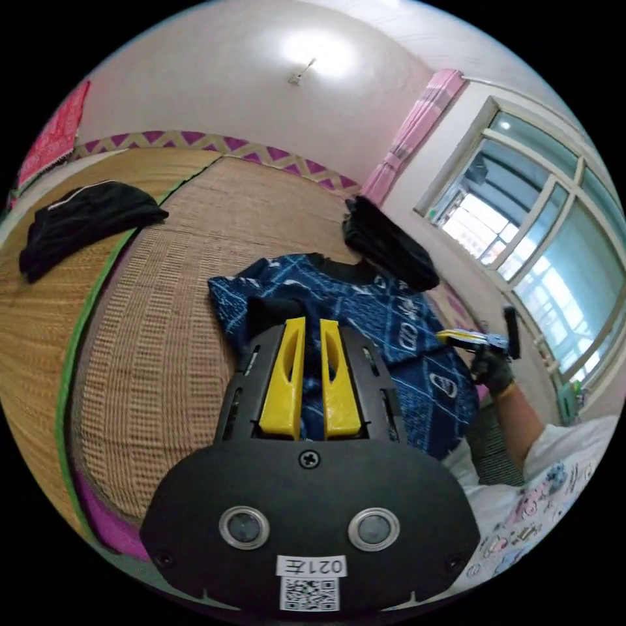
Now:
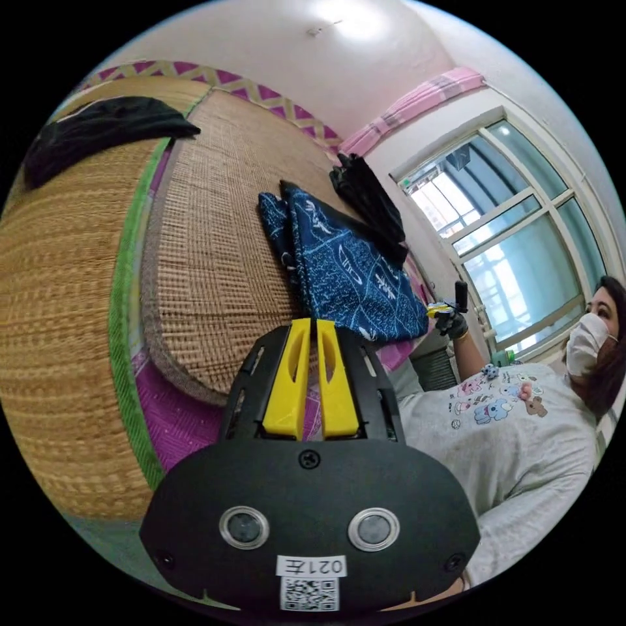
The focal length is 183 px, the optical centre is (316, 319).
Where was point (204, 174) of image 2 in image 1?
[157, 266]
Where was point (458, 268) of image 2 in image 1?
[508, 296]
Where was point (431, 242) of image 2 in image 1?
[473, 273]
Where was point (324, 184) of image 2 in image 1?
[329, 239]
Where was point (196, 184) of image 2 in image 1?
[142, 281]
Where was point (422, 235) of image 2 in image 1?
[461, 268]
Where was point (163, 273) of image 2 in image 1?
[90, 393]
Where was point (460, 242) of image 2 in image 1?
[505, 264]
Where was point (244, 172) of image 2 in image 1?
[209, 251]
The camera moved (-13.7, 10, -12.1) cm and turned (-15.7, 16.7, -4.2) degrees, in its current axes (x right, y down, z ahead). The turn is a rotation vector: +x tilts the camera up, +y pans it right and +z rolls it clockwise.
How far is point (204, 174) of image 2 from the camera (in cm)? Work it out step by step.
Same point in image 1: (157, 266)
Lens distortion: too large to triangulate
Depth ~ 24.9 cm
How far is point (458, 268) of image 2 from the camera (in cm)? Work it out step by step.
Same point in image 1: (508, 296)
Lens distortion: too large to triangulate
Depth ~ 144.0 cm
